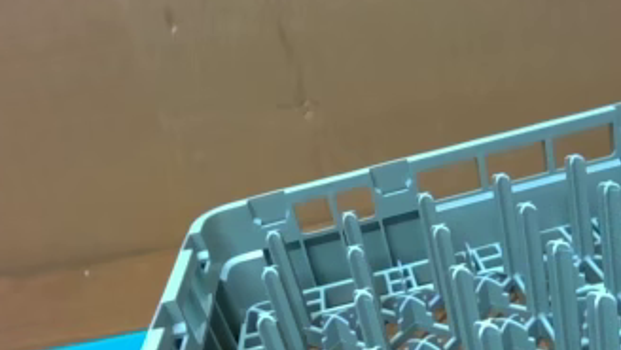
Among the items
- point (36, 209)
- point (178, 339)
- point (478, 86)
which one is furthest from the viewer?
point (36, 209)

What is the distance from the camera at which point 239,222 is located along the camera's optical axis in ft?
1.520

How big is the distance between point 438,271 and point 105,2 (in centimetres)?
40.1

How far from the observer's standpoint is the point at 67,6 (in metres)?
0.614

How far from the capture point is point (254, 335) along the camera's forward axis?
0.443m

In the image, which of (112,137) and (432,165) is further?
(112,137)

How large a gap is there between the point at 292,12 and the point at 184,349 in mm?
342

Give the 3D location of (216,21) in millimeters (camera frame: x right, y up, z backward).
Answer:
(-84, 139, -590)

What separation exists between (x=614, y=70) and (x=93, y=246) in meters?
0.573

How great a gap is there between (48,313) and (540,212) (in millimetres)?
481

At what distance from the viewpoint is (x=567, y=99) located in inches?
21.70

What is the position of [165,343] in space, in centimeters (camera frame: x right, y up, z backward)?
(-7.3, -8.6, -31.4)

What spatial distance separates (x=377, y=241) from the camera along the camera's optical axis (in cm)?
46.5

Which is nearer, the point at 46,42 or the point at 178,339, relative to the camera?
the point at 178,339

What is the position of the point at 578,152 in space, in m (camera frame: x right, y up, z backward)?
(0.203, 0.017, -0.454)

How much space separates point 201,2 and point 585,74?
0.353m

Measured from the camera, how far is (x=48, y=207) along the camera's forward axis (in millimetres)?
707

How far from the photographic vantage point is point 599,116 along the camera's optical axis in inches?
17.32

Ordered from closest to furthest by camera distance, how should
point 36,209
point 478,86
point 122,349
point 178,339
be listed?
1. point 178,339
2. point 122,349
3. point 478,86
4. point 36,209

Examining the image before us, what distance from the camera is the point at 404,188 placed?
457 mm

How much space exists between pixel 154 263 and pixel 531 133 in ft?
1.370

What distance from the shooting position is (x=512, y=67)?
0.552 m
